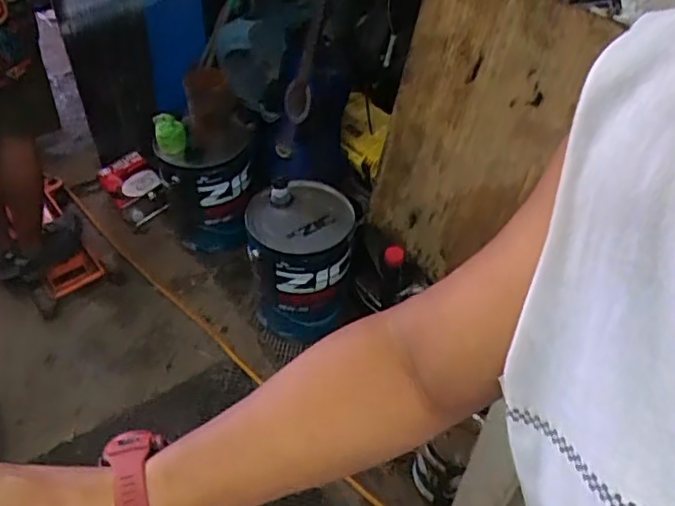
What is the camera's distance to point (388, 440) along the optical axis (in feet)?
1.360

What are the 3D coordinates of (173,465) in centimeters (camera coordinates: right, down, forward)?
(-11.0, 14.2, 40.3)

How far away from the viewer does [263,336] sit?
1.810 m

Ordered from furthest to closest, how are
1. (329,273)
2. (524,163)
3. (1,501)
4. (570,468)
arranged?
(329,273) → (524,163) → (1,501) → (570,468)

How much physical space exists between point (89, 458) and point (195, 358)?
37.9 centimetres

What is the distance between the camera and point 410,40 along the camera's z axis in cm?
163.6

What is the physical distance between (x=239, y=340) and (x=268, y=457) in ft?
4.701

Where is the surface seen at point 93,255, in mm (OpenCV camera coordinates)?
(-790, 8, 1932)

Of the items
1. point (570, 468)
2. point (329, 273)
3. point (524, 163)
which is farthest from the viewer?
point (329, 273)

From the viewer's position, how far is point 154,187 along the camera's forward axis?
2.013 m

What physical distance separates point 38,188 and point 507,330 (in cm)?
176.7

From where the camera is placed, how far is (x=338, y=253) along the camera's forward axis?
1.552 metres

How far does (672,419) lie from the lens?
26.7 cm

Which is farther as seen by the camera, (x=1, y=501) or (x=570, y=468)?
(x=1, y=501)

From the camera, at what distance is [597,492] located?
0.303m

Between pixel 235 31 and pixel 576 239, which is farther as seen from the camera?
pixel 235 31

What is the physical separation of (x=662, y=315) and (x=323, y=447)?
0.758 ft

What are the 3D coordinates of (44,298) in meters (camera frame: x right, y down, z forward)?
(-0.924, 0.144, 1.873)

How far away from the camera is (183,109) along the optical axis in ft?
7.080

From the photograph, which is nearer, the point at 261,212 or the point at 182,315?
the point at 261,212

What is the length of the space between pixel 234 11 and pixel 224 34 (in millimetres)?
335

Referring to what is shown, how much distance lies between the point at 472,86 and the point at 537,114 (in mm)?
207

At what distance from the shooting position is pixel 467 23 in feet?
4.524
